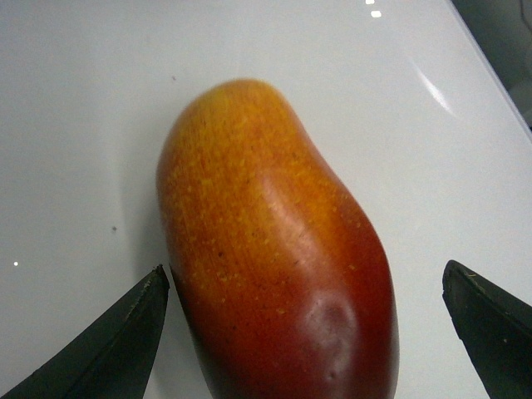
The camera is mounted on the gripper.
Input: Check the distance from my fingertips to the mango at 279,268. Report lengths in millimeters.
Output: The fingertips are 28 millimeters from the mango at 279,268.
